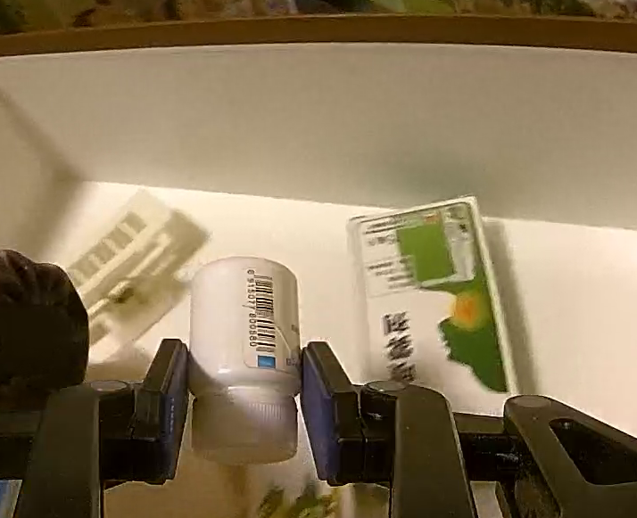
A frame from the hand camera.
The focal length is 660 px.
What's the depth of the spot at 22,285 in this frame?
17.8 centimeters
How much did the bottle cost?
Can't tell from the photo.
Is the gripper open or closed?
The gripper is partly open, with its jaws closed around an object.
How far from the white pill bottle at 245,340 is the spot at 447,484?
7.0 centimeters
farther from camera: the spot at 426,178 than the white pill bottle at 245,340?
Yes
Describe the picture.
A black gripper holds a white bottle with a barcode label in front of a white surface where a green and white box and a pale plastic item lie.
